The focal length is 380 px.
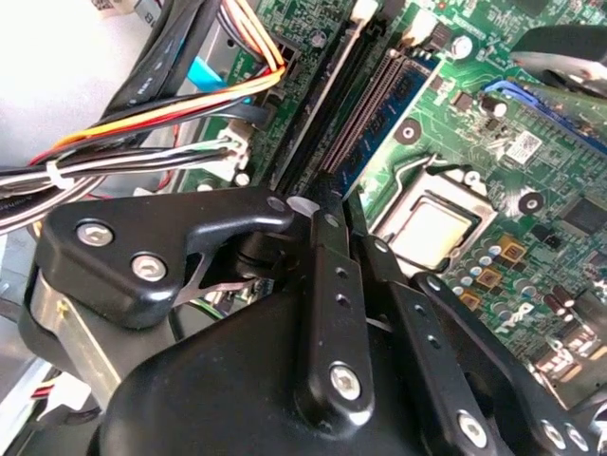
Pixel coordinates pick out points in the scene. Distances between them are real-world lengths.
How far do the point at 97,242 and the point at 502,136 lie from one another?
0.170 m

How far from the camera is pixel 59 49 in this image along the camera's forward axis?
170 mm

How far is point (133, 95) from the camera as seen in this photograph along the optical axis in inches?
4.39

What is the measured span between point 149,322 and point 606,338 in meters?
0.232

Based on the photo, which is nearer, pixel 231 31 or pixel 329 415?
pixel 329 415

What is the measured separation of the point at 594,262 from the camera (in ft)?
0.672

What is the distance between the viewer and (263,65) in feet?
0.423

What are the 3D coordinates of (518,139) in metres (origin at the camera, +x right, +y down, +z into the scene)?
(0.100, -0.039, 0.172)

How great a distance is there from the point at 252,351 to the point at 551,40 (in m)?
0.122

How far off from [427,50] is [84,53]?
0.493 feet

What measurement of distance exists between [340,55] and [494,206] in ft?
0.372

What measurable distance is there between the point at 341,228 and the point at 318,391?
0.217 ft

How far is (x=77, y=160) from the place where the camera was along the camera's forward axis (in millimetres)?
119

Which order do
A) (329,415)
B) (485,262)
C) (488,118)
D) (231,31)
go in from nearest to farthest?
(329,415), (231,31), (488,118), (485,262)

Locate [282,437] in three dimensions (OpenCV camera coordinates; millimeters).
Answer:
(-3, 34, 59)

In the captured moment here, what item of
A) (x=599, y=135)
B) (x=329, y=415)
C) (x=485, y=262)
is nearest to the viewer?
(x=329, y=415)

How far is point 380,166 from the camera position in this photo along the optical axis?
0.586 feet

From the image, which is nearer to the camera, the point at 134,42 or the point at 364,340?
the point at 364,340

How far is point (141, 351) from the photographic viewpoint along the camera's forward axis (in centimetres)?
7.0

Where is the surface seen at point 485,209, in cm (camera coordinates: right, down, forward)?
(9.0, -0.8, 18.4)

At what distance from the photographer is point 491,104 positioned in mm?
157

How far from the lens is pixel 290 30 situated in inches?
5.92

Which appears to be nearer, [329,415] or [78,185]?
[329,415]
